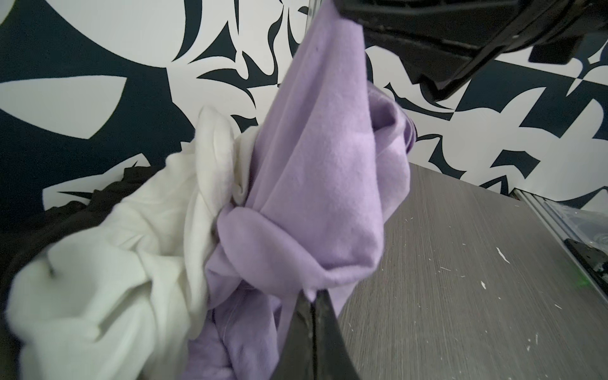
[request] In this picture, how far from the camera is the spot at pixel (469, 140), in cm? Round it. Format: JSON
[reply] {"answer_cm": 64}
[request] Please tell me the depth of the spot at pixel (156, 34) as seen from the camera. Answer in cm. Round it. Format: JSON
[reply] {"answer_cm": 28}
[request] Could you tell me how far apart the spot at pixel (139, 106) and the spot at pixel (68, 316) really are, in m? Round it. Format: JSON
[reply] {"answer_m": 0.29}
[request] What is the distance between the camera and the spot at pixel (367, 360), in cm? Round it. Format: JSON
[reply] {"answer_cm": 22}
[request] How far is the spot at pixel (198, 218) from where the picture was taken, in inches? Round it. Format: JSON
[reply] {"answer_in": 5}
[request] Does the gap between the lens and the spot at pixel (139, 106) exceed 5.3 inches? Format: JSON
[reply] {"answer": true}
